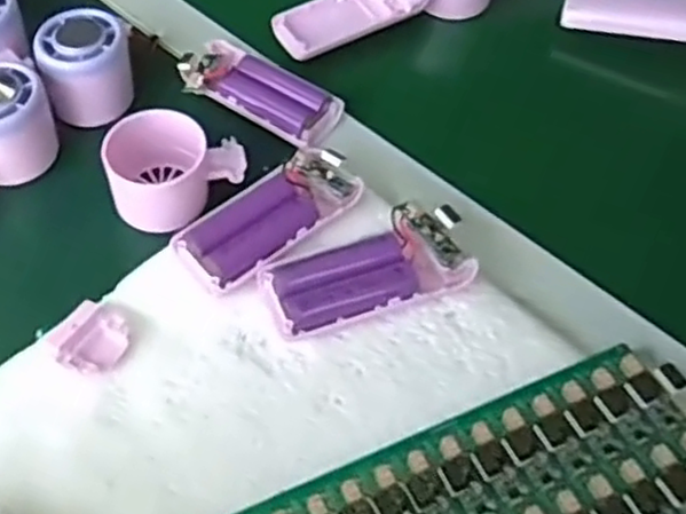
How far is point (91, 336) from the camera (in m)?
0.402
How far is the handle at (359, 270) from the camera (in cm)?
41.6
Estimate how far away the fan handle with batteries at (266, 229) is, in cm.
44.2
